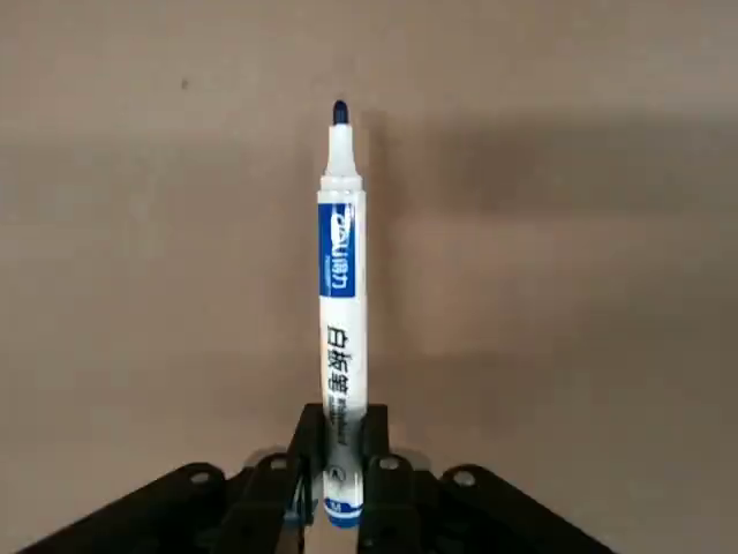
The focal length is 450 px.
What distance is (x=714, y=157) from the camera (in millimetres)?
143

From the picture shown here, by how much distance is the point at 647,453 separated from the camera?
6.98 inches

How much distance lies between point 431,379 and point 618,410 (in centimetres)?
7.3

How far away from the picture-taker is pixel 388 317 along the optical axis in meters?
0.17

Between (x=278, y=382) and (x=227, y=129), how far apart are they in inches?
3.98

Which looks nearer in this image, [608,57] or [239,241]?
[608,57]

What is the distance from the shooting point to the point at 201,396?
194mm

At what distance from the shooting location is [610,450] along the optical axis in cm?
17.9

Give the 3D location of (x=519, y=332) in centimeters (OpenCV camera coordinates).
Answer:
(5.6, 1.9, 16.9)

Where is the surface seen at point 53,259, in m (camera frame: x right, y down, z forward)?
(-0.131, -0.010, 0.182)

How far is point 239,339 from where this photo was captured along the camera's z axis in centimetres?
18.3

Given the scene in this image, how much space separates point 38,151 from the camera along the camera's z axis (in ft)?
0.56

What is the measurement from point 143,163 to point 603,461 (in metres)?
0.21

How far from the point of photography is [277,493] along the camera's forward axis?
0.316 ft

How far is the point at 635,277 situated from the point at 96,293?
0.689 ft

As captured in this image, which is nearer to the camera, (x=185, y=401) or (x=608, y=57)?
(x=608, y=57)

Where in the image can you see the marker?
(343,313)

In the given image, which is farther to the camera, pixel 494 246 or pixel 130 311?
pixel 130 311
